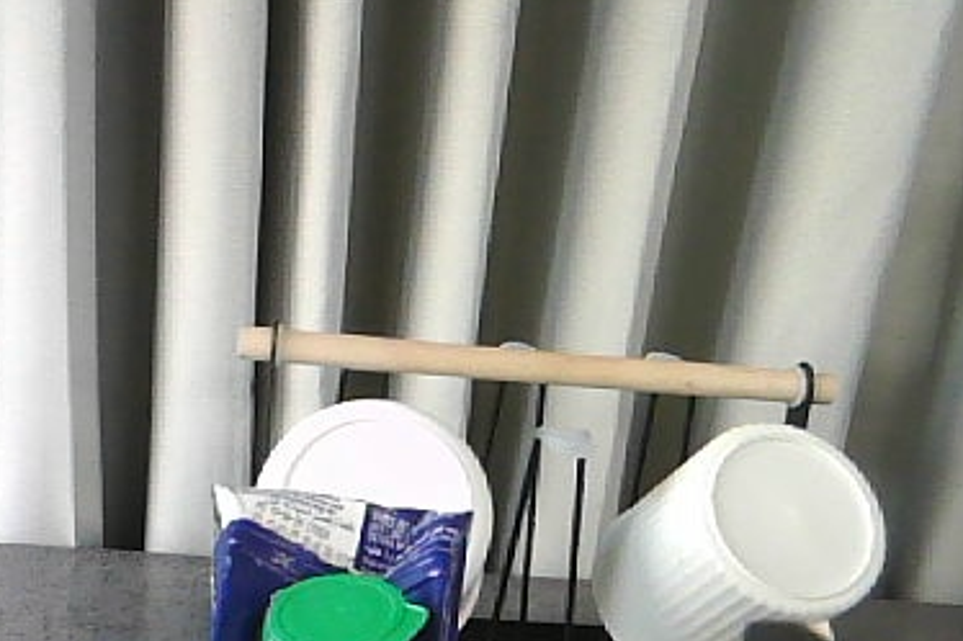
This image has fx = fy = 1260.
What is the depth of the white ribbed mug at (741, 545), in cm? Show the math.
Actual span ≈ 11.7 cm
Opposite edges: (603, 623), (864, 477)
Apparent span = √((864 - 603)² + (623 - 477)²) = 299 px
Depth = focal length × actual span / apparent span = 1260 × 11.7 / 299 = 49.3 cm
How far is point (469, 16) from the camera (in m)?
0.59
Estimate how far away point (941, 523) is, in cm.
73.2
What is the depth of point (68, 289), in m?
0.63
